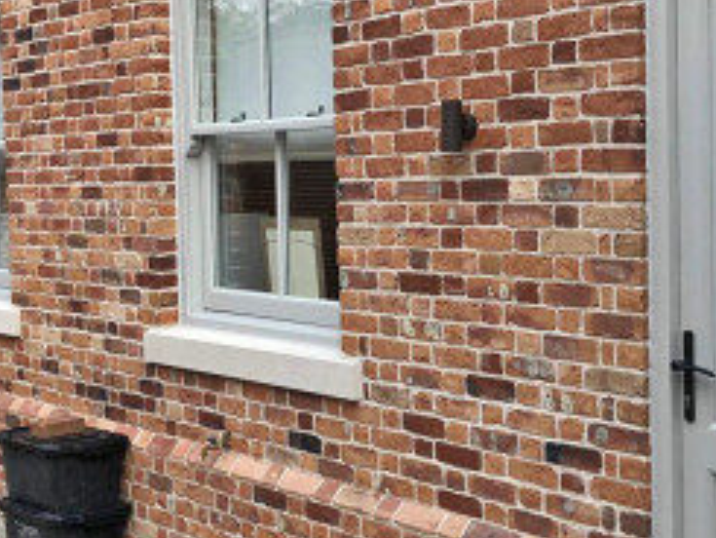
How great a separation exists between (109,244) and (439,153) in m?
2.36

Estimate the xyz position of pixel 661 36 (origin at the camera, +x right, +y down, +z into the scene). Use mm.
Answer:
(834, -639, 4163)

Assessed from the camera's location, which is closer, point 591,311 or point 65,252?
point 591,311

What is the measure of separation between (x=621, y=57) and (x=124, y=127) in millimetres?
2914

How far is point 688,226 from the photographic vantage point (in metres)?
4.18

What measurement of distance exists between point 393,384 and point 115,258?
79.3 inches

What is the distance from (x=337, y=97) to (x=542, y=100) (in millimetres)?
1011

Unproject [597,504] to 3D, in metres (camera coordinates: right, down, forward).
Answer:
(0.69, 0.68, 4.37)

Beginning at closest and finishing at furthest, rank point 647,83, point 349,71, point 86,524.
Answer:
point 647,83
point 349,71
point 86,524

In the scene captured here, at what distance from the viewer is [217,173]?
6.29 m

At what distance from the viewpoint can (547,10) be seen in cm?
441

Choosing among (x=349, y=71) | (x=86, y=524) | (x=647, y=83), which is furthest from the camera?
(x=86, y=524)

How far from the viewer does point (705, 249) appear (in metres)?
4.16

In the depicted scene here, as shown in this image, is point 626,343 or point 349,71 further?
point 349,71

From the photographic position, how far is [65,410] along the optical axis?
23.3 feet

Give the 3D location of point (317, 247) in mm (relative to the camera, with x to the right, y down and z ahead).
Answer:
(-157, -84, 5714)

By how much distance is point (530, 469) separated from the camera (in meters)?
4.58

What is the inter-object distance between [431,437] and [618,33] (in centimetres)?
149

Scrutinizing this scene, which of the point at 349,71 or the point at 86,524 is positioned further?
the point at 86,524

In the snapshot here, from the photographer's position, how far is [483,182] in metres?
4.66

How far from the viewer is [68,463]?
6288 mm

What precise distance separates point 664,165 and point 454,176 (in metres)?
0.80

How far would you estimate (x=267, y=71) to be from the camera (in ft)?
19.4
